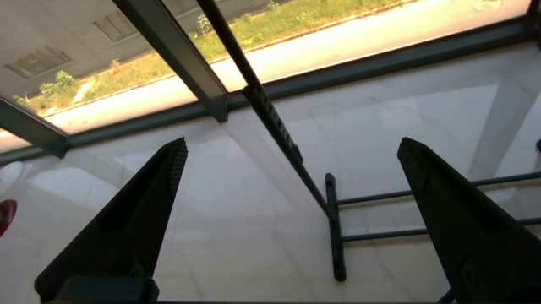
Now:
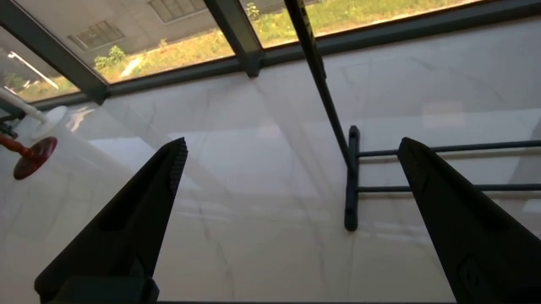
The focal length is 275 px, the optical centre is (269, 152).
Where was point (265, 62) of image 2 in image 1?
[232, 106]
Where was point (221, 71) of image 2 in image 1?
[188, 118]
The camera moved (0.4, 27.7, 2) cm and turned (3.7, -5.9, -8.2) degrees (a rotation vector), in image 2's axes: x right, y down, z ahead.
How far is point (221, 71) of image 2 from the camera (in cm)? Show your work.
Match in image 1: (188, 118)
Lens distortion: small
With the camera's turn undone = (188, 118) rotated by (-3.7, 5.9, 8.2) degrees = (223, 128)
Disparity in y = 128 − 71 = 57 px
Pixels from centre = 128 − 152 = -24 px
Depth = (focal length × move down − pixels from centre × move ahead) / disparity = (275 × 27.7 − (-24) × 2) / 57 = (7617.5 − (-48)) / 57 = 7665.5 / 57 = 134.5 cm
